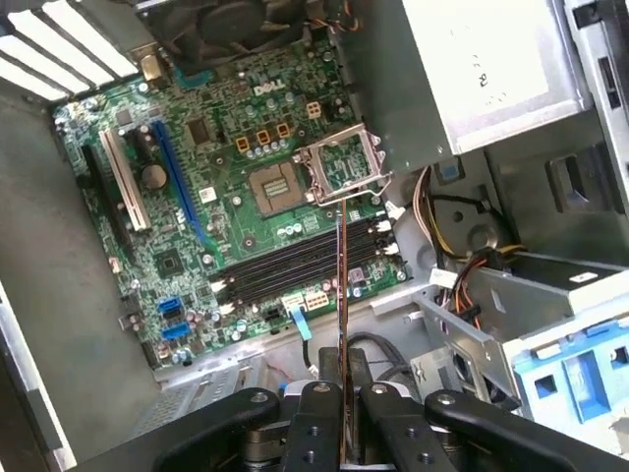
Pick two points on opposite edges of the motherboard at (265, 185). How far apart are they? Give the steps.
Actual size ≈ 24.9 cm
Endpoints: (101, 239), (377, 149)
Apparent size = √((377 − 101)² + (239 − 149)²) = 290 px
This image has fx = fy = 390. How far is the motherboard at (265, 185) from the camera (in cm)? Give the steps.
Depth = focal length × actual size / apparent size = 390 × 24.9 / 290 = 33.5 cm
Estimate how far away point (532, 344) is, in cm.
20.7
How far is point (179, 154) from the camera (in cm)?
33.6
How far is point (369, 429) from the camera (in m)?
0.102
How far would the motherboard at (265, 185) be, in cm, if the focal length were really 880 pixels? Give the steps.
Depth = focal length × actual size / apparent size = 880 × 24.9 / 290 = 75.6 cm
